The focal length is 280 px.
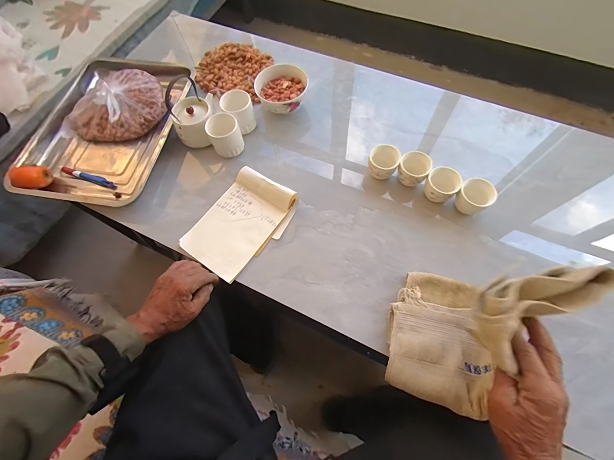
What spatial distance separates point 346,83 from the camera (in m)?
0.67

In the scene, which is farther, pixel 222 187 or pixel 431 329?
pixel 222 187

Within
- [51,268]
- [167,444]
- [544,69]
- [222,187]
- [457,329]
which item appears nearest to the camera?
[167,444]

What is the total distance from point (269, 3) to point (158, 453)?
1.77 metres

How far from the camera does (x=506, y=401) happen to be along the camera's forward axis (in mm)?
301

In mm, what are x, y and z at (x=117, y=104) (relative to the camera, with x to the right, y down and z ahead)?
(-400, -266, 592)

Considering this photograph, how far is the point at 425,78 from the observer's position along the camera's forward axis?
1.36m

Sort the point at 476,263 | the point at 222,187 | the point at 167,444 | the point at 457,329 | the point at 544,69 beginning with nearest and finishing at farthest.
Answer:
the point at 167,444 < the point at 457,329 < the point at 476,263 < the point at 222,187 < the point at 544,69

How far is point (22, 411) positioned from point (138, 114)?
1.799 ft

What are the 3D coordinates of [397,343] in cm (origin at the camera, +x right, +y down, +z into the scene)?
(13.3, 16.8, 41.5)

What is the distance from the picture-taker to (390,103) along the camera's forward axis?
66.6cm

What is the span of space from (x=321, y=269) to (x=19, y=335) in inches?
23.39

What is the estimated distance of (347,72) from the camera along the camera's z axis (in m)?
0.68

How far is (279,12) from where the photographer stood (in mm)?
1438

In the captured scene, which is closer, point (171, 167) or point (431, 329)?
point (431, 329)

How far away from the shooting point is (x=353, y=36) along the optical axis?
4.718 ft

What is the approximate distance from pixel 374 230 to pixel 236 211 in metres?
0.27

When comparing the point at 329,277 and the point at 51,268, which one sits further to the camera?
the point at 51,268

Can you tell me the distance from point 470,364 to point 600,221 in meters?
0.37

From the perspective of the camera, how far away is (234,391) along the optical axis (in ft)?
1.41

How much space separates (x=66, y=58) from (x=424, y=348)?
116.9 cm

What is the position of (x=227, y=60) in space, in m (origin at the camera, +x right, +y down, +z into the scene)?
(-0.200, -0.427, 0.708)

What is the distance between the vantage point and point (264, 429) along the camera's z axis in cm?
40.2
